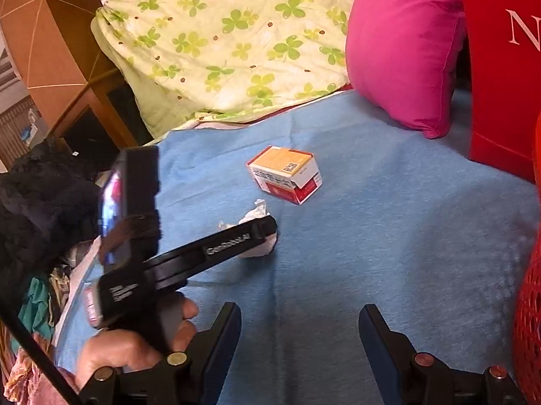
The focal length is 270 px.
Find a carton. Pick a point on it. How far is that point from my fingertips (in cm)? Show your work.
Where the fingertips would meet: pixel (299, 310), depth ~ 12.9 cm
Carton: pixel (287, 180), depth ~ 29.7 cm
Forward = object depth - fingertip depth = 29.7 - 12.9 = 16.8 cm
Right of the fingertips ~ -1.3 cm
Down from the fingertips ~ -10.2 cm
Distance = sqrt(forward**2 + right**2 + down**2) = sqrt(16.8**2 + (-1.3)**2 + (-10.2)**2) = 19.7 cm
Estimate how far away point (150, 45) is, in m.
0.687
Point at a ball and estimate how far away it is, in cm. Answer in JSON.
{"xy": [256, 210], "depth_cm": 28.1}
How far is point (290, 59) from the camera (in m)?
0.699
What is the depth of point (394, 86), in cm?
33.1
